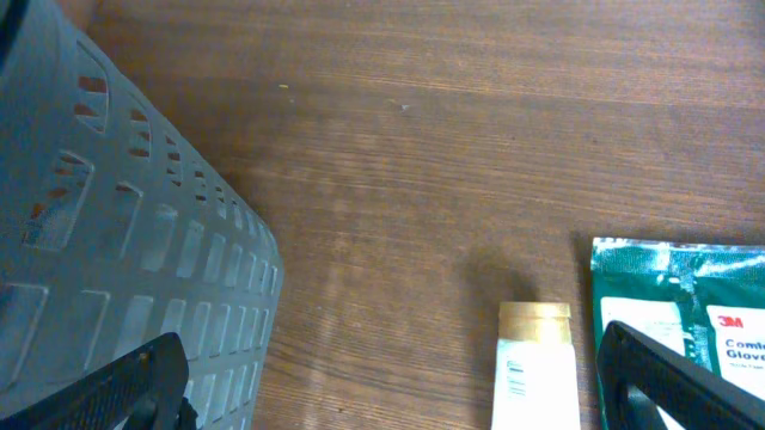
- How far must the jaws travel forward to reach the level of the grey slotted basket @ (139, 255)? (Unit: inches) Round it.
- It's 2 in.
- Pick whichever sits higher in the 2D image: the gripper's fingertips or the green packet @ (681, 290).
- The green packet @ (681, 290) is higher in the 2D image.
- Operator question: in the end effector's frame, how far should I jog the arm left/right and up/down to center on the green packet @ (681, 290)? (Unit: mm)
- It's 217 mm to the right and 99 mm down in the gripper's frame.
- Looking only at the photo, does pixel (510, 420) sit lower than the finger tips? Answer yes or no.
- Yes.
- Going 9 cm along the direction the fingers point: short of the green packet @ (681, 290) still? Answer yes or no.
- Yes.
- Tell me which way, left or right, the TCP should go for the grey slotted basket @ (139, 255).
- Left, no doubt.
